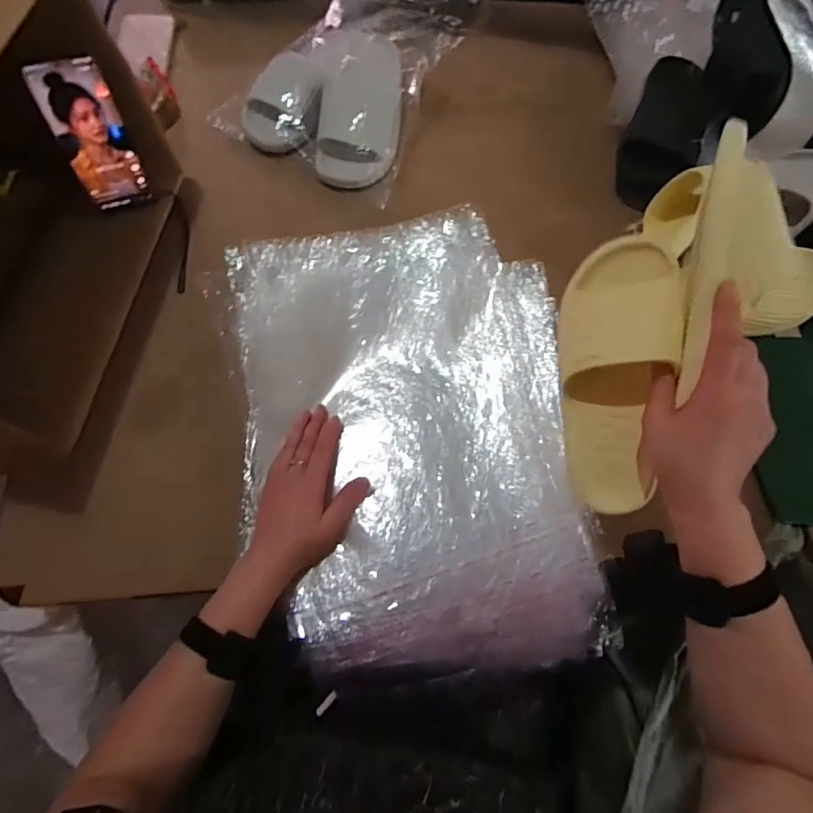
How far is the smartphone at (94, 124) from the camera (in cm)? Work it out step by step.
Edge pixels: (51, 61), (125, 206)
Actual size across the view ≈ 18.5 cm
Size in pixels = √((125 − 51)² + (206 − 61)²) = 163 px
Focal length ≈ 480 px
Depth = focal length × actual size / size in pixels = 480 × 18.5 / 163 = 54.5 cm
